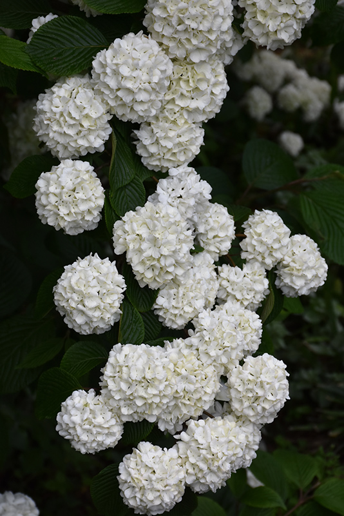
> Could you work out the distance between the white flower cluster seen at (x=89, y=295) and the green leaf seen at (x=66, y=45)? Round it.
8 in
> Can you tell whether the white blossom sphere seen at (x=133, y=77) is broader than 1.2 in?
yep
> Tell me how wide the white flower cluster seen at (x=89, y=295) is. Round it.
2 in
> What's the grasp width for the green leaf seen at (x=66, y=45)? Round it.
2 in
